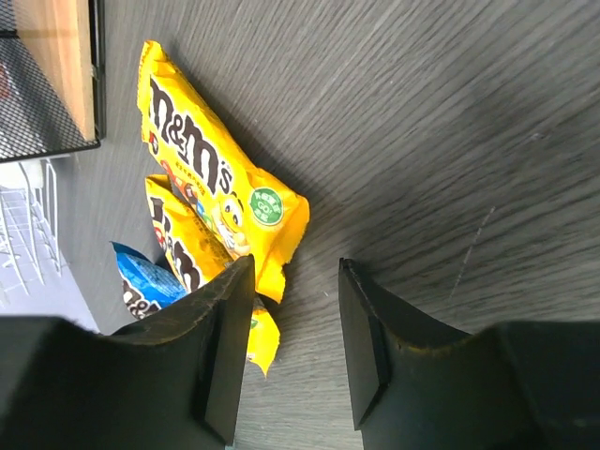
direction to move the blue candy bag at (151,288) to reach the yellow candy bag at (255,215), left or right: right
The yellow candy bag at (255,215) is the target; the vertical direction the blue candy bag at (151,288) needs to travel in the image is up.
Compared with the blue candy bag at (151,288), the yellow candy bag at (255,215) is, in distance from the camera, closer.
